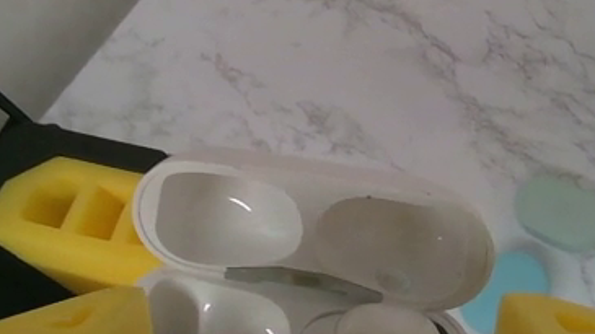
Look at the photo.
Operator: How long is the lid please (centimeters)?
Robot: 6.0
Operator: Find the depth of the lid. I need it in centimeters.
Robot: 10.9
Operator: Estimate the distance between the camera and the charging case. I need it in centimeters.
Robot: 10.8
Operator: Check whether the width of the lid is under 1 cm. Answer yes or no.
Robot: no
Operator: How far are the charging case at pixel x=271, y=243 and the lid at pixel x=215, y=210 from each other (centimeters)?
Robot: 1.1
